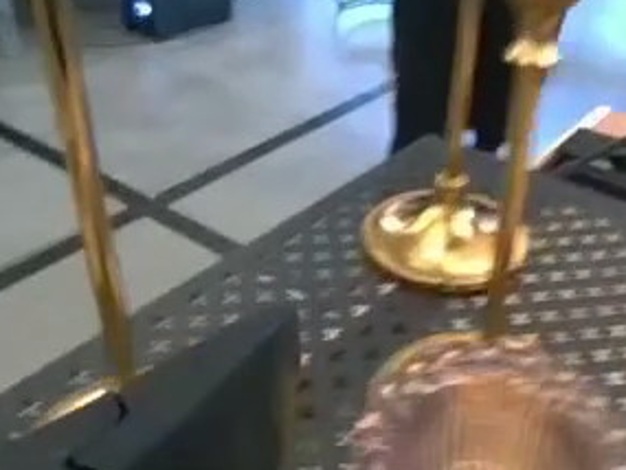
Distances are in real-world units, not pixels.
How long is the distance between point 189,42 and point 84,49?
0.457 meters

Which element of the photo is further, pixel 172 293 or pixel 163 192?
pixel 163 192

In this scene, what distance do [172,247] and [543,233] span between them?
185.1 centimetres

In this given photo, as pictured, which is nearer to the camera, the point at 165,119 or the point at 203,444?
the point at 203,444

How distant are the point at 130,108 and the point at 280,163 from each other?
740 mm

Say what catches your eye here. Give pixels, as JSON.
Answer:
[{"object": "dull pink holder", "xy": [479, 451]}]

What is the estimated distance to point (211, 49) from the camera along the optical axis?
340.9 cm

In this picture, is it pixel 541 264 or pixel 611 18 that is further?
pixel 611 18

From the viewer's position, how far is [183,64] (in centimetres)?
325.2

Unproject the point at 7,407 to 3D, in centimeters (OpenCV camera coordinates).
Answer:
(-8.9, 5.1, 23.2)

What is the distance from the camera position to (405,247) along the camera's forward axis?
0.276m

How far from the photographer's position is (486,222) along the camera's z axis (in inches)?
11.31

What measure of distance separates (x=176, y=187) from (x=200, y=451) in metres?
2.334

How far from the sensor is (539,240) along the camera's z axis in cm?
29.8

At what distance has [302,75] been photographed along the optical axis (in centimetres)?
315.0

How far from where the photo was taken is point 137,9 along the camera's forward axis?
11.589 ft

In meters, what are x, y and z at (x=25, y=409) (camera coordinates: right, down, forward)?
(-0.084, 0.052, 0.230)

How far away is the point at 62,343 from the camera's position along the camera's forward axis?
5.824ft
